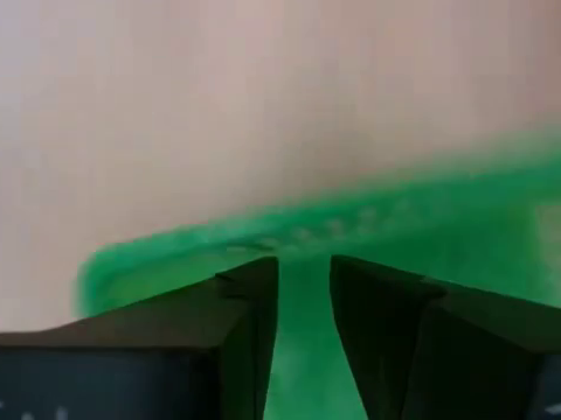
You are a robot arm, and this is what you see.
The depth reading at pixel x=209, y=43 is five inches.
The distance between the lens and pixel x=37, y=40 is five inches.
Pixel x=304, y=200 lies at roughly five inches from the camera.
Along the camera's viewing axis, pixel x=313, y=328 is five inches out.
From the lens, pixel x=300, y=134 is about four inches away.
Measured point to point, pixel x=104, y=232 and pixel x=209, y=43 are three inches apart.
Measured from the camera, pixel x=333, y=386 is five inches away.
